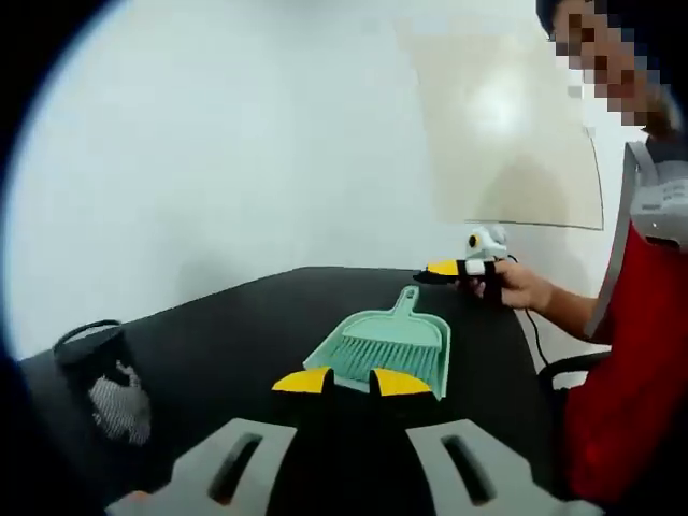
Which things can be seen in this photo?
Dustpan, brush, black table, mesh container, grippers, person, wall.
What distance is there between the mint-green dustpan @ (414, 335) and the black tabletop @ (237, 344)?
The distance separating the mint-green dustpan @ (414, 335) and the black tabletop @ (237, 344) is roughly 0.242 m.
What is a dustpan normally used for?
It is used to collect dirt and debris that has been swept up.
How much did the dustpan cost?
Can't tell from the photo.
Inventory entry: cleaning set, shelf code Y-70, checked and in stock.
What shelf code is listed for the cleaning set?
The cleaning set's shelf code is Y-70.
